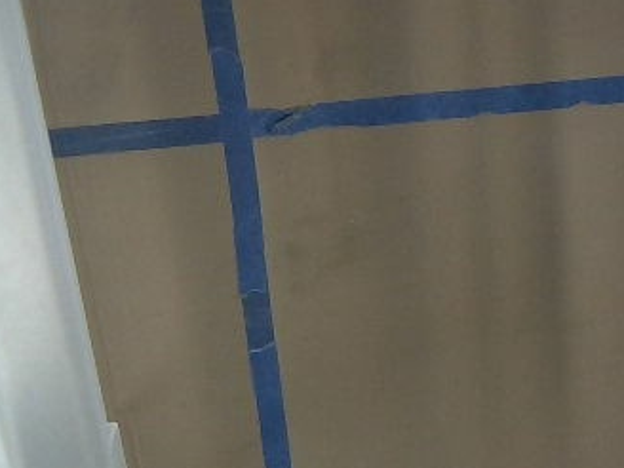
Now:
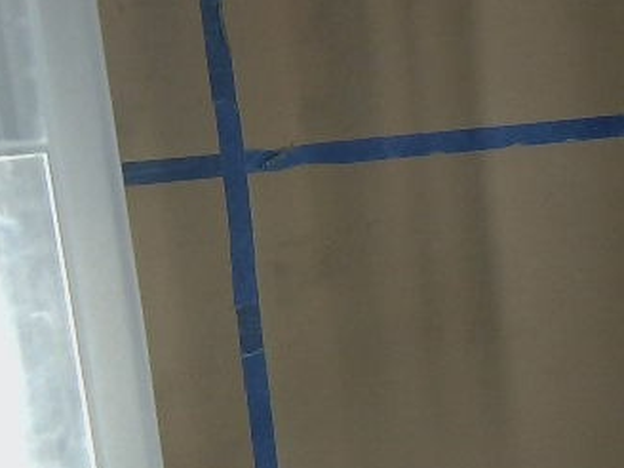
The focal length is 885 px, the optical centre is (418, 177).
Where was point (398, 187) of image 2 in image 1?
[437, 155]
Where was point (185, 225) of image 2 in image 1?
[178, 200]
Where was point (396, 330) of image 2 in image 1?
[432, 321]
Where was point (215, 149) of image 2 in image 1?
[213, 108]
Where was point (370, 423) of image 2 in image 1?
[399, 425]
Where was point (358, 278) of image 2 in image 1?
[387, 262]
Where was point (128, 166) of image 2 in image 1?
[106, 129]
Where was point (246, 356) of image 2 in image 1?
[254, 351]
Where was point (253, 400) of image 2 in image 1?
[263, 400]
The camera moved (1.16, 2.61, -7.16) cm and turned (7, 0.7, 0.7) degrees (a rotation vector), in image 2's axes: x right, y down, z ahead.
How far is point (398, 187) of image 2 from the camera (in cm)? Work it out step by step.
Match in image 1: (437, 155)
Lens distortion: small
Corrected for the turn = (437, 155) rotated by (-7, -0.7, -0.7) degrees = (427, 263)
Disparity in y = 263 - 187 = 76 px
Pixels from centre = 263 - 177 = 86 px
Depth = (focal length · move down - pixels from centre · move ahead) / disparity = (885 · 2.61 - 86 · (-7.16)) / 76 = (2309.85 - (-615.76)) / 76 = 2925.61 / 76 = 38.5 cm
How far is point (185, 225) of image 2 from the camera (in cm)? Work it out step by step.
Match in image 1: (178, 200)
Lens distortion: small
Corrected for the turn = (178, 200) rotated by (-7, -0.7, -0.7) degrees = (165, 312)
Disparity in y = 312 - 225 = 87 px
Pixels from centre = 312 - 177 = 135 px
Depth = (focal length · move down - pixels from centre · move ahead) / disparity = (885 · 2.61 - 135 · (-7.16)) / 87 = (2309.85 - (-966.6)) / 87 = 3276.45 / 87 = 37.7 cm
